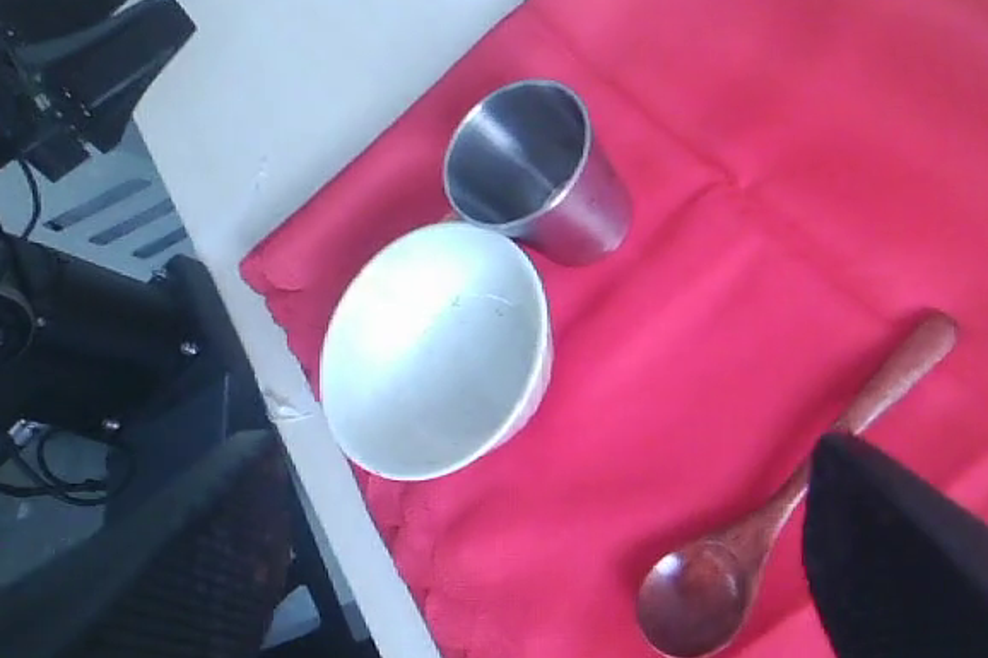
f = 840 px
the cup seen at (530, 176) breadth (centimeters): 7.4
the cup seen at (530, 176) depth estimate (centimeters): 45.2
